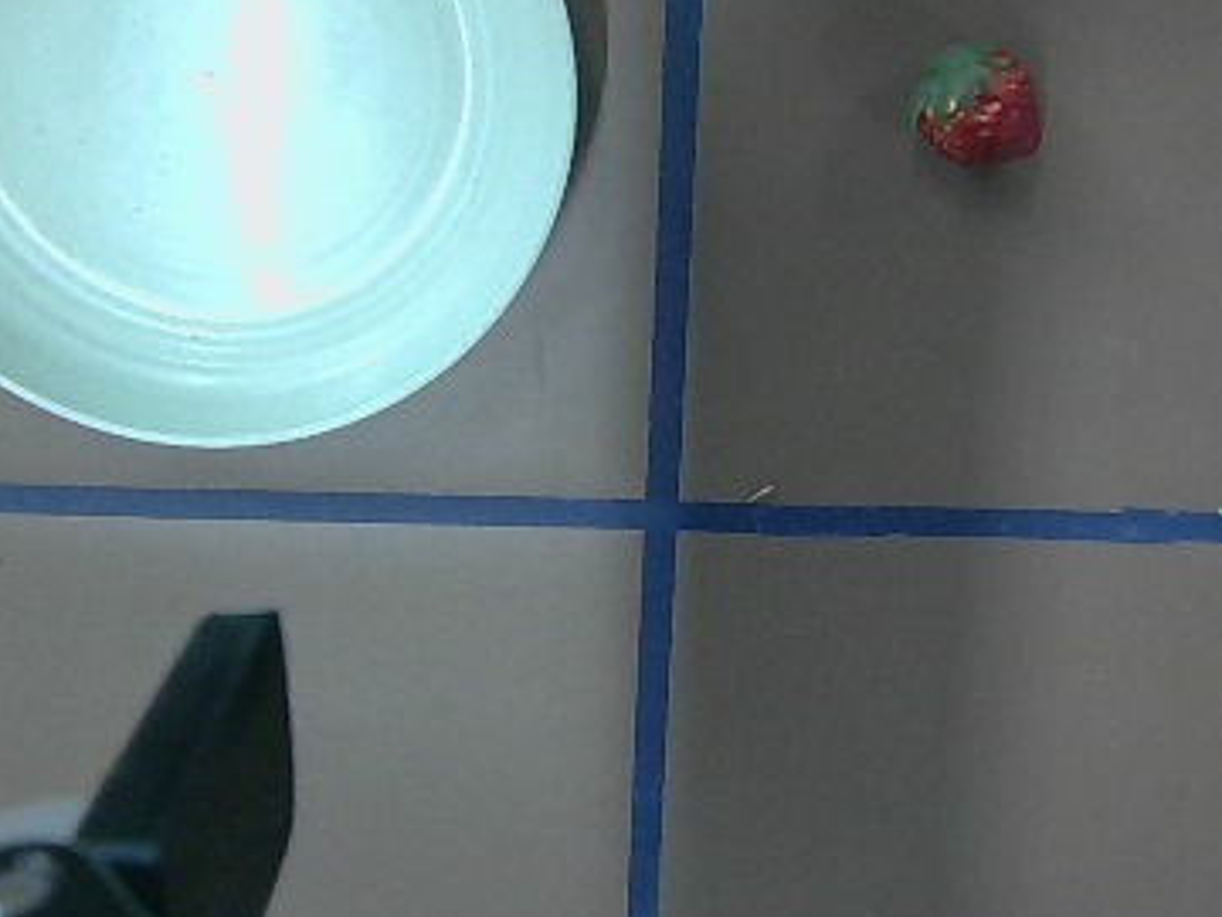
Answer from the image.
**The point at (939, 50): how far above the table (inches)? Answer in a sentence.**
Its height is 0.0 inches.

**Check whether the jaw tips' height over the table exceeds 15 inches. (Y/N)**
N

